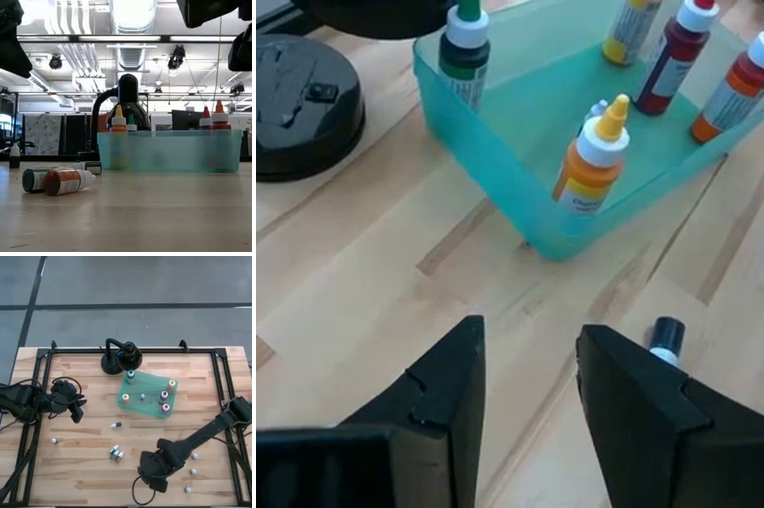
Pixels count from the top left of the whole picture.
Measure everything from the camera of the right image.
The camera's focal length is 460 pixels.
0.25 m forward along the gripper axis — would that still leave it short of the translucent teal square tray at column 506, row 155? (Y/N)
N.
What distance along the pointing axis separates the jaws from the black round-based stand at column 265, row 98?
24.4 cm.
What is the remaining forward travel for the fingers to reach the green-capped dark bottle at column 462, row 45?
22.9 cm.
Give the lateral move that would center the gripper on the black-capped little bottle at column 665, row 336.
9.8 cm to the right.
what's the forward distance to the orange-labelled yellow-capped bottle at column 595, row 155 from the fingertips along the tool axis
16.1 cm.
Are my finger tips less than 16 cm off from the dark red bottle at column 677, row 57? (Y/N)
N.
